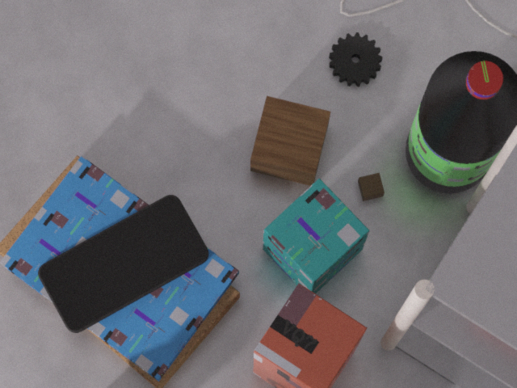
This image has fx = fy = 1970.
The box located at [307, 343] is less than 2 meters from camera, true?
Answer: yes
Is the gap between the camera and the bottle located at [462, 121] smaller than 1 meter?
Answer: no
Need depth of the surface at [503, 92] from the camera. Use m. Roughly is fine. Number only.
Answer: 1.7
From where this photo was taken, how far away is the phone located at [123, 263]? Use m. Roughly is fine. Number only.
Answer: 1.9
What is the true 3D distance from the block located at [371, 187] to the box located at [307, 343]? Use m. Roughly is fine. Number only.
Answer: 0.3
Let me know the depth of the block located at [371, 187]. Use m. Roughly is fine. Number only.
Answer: 2.0
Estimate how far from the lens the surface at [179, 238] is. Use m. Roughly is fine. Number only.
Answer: 1.9
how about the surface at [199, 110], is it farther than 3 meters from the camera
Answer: no
